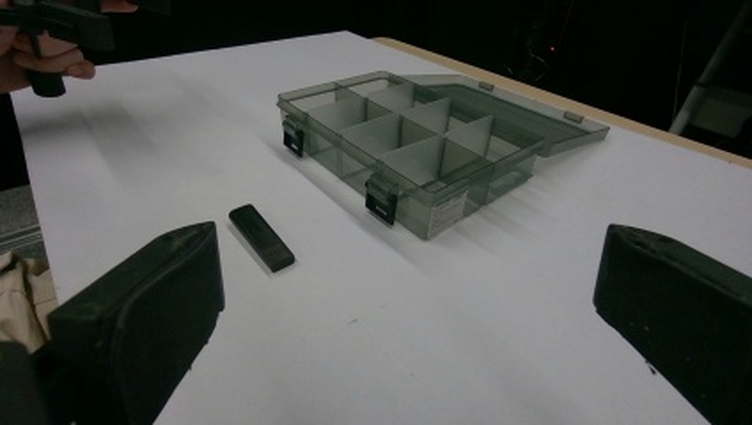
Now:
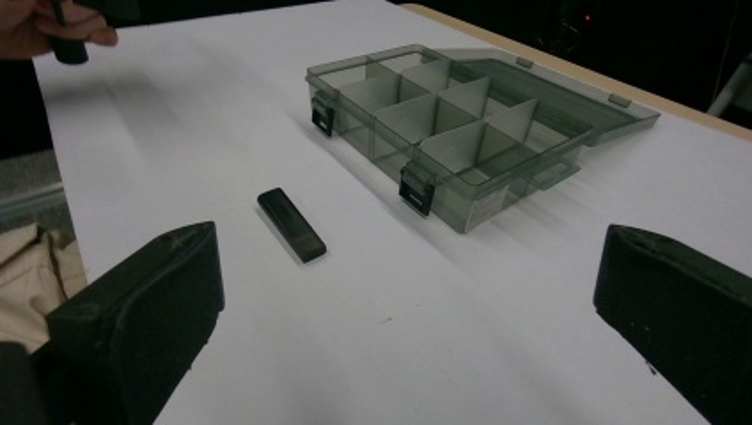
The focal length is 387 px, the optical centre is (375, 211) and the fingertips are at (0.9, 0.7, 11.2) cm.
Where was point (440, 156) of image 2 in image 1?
[403, 169]
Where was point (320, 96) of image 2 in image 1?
[290, 119]
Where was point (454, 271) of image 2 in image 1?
[418, 275]
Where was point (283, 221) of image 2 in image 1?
[253, 234]
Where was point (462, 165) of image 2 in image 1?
[426, 178]
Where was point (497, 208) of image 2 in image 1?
[458, 215]
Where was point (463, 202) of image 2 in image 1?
[423, 209]
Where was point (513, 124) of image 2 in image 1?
[472, 139]
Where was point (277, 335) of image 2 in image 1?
[246, 340]
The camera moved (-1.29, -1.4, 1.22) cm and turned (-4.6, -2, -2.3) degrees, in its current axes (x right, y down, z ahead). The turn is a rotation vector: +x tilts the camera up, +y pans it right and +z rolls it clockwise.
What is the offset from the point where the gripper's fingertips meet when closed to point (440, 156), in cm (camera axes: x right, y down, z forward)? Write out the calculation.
Same point in image 1: (403, 169)
Lens distortion: small
Corrected for the turn = (403, 169) rotated by (4.6, 2, 2.3) degrees = (419, 138)
Disparity in x = 419 - 440 = -21 px
Pixels from centre = 419 - 375 = 44 px
Depth = (focal length * move right - pixels from centre * move ahead) / disparity = (387 * (-1.29) - 44 * 1.22) / (-21) = (-499.23 - 53.68) / (-21) = -552.91 / (-21) = 26.3 cm
Right of the camera = (x - centre x) * depth / focal length = (440 - 375) * 26.3 / 387 = 4.4 cm
Down from the camera = (y - centre y) * depth / focal length = (156 - 211) * 26.3 / 387 = -3.7 cm
From the fingertips = (right, down, depth) - fingertips = (4.4, -3.7, 26.3) - (0.9, 0.7, 11.2) = (3.5, -4.4, 15.1) cm
Between the fingers? no
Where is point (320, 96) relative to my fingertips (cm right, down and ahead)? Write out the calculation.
Same point in image 1: (290, 119)
Lens distortion: small
Corrected for the turn = (290, 119) rotated by (4.6, 2, 2.3) degrees = (307, 83)
Disparity in x = 307 - 320 = -13 px
Pixels from centre = 307 - 375 = -68 px
Depth = (focal length * move right - pixels from centre * move ahead) / disparity = (387 * (-1.29) - (-68) * 1.22) / (-13) = (-499.23 - (-82.96)) / (-13) = -416.27 / (-13) = 32.0 cm
Right of the camera = (x - centre x) * depth / focal length = (320 - 375) * 32.0 / 387 = -4.5 cm
Down from the camera = (y - centre y) * depth / focal length = (96 - 211) * 32.0 / 387 = -9.5 cm
From the fingertips = (right, down, depth) - fingertips = (-4.5, -9.5, 32.0) - (0.9, 0.7, 11.2) = (-5.4, -10.2, 20.8) cm
Between the fingers? no
